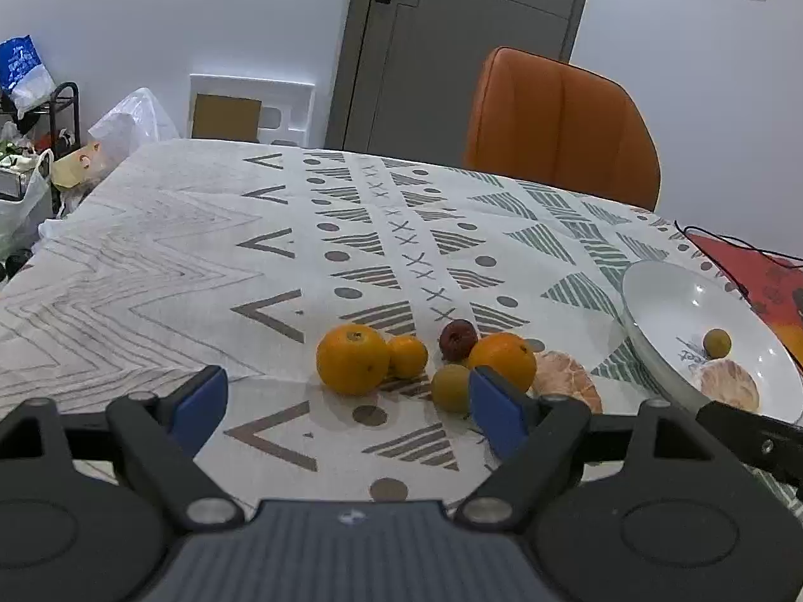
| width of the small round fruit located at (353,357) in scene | 4 cm. |
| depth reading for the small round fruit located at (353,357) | 24 cm. |
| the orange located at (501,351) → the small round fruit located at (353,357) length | 8 cm. |
